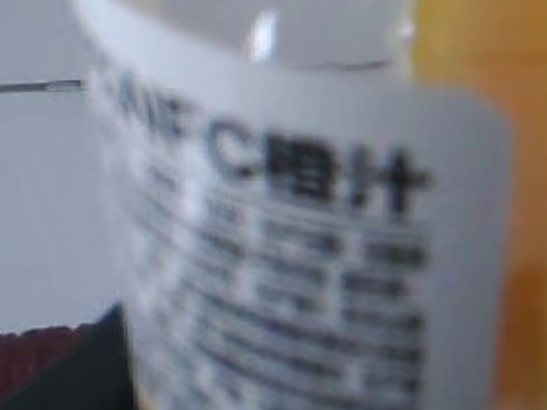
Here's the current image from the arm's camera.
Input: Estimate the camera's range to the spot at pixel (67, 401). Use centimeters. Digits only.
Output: 9.0
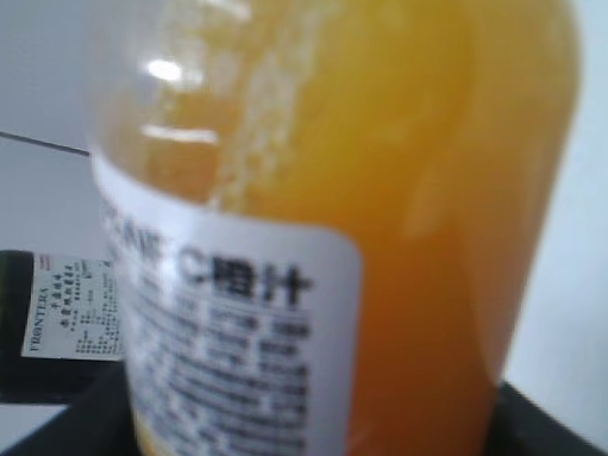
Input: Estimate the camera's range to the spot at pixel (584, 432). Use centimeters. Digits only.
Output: 16.1
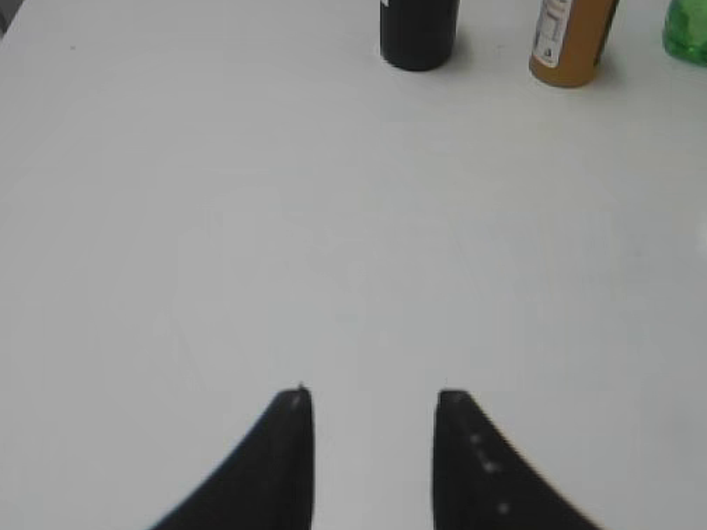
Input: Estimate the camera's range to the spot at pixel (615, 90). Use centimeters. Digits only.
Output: 51.1
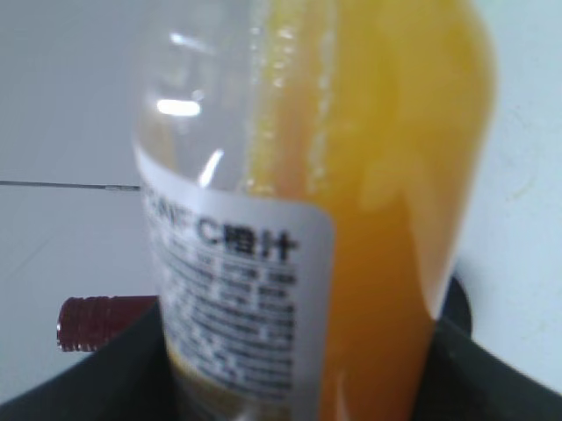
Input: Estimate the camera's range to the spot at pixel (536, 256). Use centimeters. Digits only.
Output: 20.7
